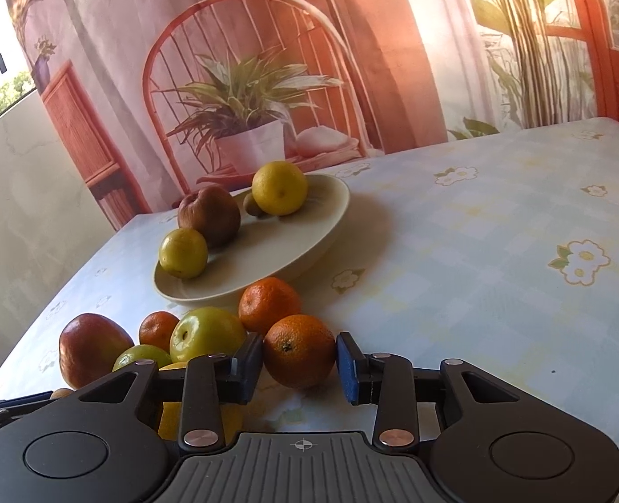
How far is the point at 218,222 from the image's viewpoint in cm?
31.3

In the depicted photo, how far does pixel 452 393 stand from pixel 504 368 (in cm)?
8.2

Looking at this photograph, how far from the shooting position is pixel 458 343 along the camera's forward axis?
15.3 cm

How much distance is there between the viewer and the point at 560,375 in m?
0.11

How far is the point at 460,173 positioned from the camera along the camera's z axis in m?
0.29

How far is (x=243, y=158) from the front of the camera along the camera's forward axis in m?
0.58

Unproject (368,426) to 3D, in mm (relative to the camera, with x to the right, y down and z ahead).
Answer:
(27, 79, 135)

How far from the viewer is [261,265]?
27.5 centimetres

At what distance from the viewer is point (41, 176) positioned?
773 mm

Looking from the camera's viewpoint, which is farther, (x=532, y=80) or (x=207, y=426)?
(x=532, y=80)

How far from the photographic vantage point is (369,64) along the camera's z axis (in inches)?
17.11

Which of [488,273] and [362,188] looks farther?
[362,188]

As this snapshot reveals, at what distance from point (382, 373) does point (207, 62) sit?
55.7cm

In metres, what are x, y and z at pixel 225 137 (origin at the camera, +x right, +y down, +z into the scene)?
(-0.151, -0.208, 0.565)

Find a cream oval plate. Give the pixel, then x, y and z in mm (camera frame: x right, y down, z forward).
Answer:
(297, 241), at (-10, -9, 286)

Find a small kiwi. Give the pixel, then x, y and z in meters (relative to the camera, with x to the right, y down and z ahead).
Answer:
(253, 203), at (-0.060, -0.051, 0.350)

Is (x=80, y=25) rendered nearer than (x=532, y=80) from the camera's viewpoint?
No

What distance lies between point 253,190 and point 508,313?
0.836ft

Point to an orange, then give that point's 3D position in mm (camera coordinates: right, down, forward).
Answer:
[299,350], at (-4, 39, 126)
